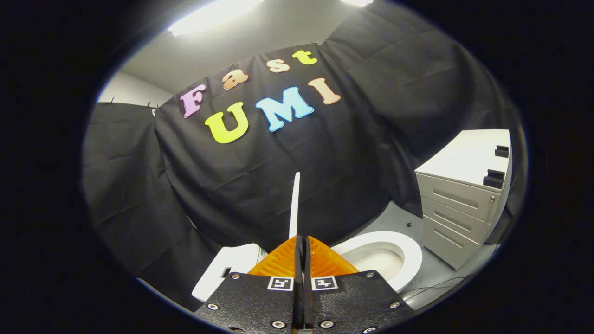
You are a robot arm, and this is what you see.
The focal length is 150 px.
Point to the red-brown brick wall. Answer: can't see any red-brown brick wall
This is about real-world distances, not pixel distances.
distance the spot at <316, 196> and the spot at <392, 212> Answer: 76.1 cm
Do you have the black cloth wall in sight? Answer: yes
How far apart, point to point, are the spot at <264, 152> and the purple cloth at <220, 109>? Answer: not in the image
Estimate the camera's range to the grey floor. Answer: 108.2 cm
